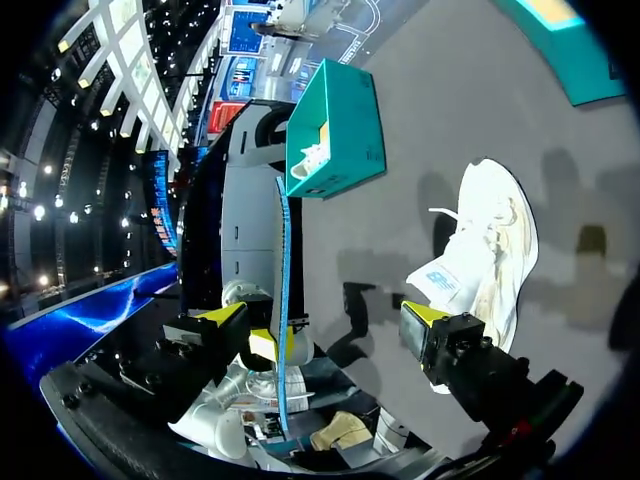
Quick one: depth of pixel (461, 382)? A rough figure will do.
0.04 m
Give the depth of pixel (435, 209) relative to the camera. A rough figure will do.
0.32 m
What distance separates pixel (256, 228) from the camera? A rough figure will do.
2.53 m
